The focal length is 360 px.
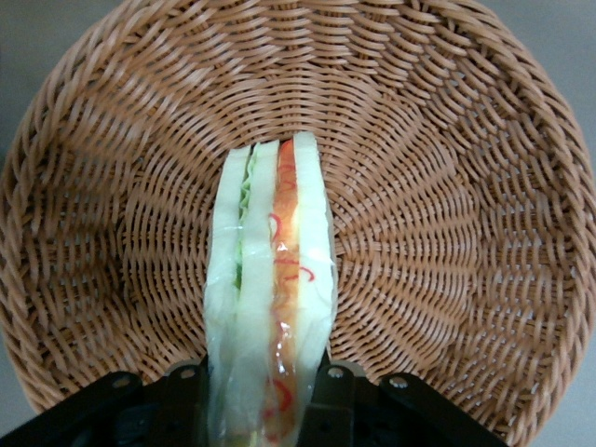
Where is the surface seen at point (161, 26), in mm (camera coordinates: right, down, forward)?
(-65, -95, 169)

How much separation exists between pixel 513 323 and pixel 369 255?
8.8 centimetres

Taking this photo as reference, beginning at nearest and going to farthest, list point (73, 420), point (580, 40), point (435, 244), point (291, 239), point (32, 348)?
point (73, 420)
point (291, 239)
point (32, 348)
point (435, 244)
point (580, 40)

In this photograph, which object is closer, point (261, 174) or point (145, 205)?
point (261, 174)

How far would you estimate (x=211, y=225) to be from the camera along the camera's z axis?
0.154 m

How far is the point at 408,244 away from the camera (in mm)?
214

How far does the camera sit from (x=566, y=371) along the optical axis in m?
0.181

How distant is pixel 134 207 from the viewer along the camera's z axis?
0.207 metres

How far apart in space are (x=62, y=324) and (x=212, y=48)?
16.0 cm

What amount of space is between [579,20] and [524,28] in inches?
1.43

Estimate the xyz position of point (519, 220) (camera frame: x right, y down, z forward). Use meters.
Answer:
(0.122, -0.005, 0.201)

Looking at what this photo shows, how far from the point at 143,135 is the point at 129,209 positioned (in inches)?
1.69

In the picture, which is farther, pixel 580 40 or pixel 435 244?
pixel 580 40

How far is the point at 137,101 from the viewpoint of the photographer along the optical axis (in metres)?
0.187

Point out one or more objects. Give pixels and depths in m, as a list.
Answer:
- reddish-brown wicker basket (447, 233): 0.214 m

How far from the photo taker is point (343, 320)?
217 mm

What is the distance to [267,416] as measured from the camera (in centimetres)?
11.8

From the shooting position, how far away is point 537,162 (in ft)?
0.613
